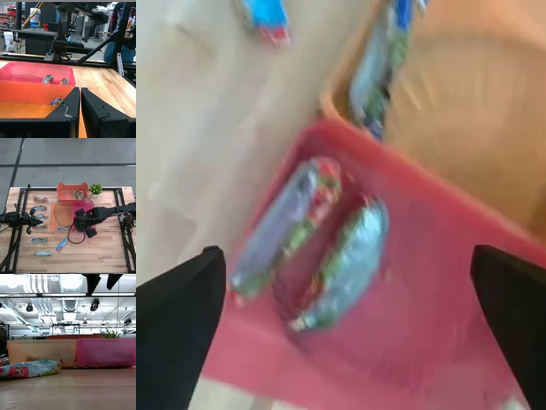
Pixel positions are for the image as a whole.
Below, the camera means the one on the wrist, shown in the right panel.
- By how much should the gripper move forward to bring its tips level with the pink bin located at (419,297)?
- 198 millimetres from the fingertips.
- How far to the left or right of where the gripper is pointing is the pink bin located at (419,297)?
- Roughly 77 millimetres right for the pink bin located at (419,297).
